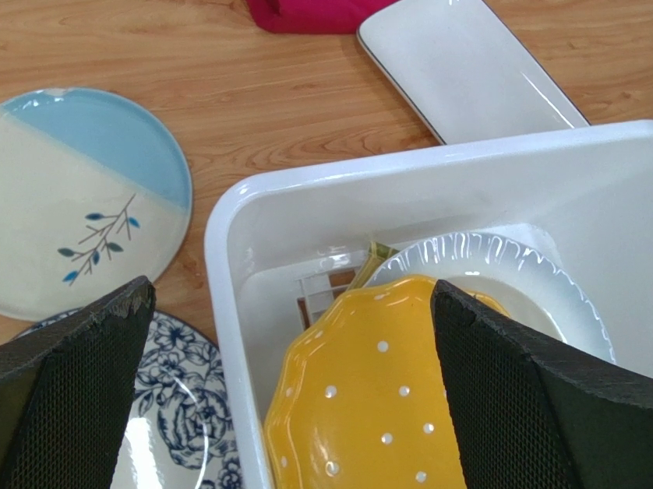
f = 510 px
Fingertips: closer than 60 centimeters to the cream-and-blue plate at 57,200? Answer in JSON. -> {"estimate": true}
